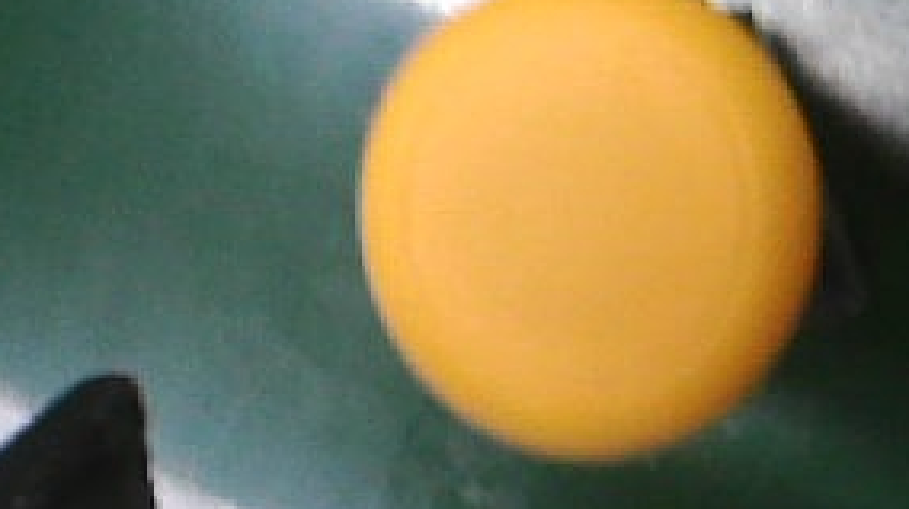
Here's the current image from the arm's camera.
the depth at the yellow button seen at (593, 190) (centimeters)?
12.7cm
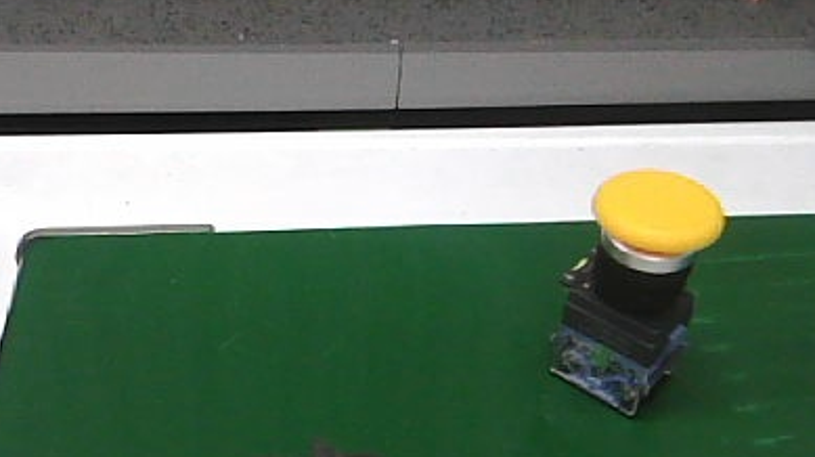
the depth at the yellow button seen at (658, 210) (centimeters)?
30.8cm
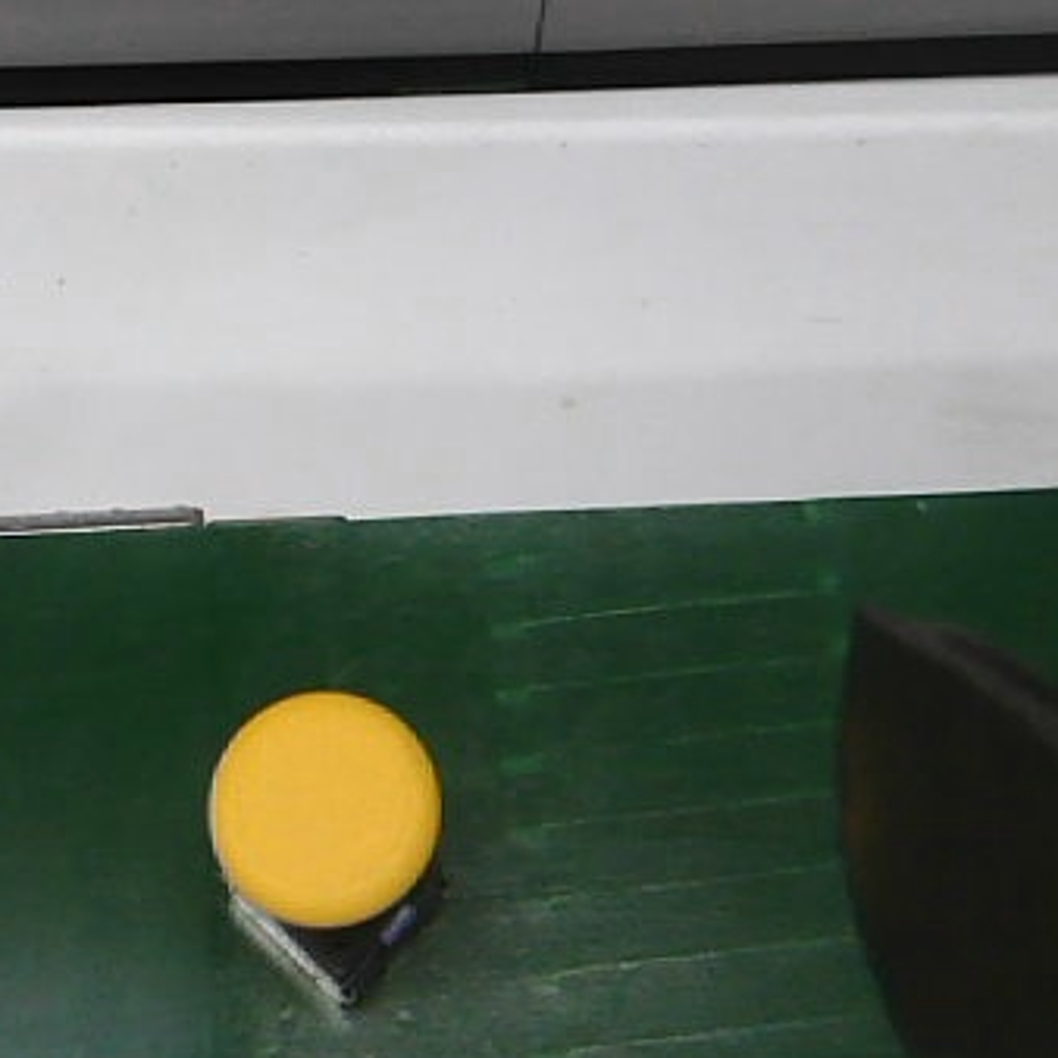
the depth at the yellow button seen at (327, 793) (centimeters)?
27.4cm
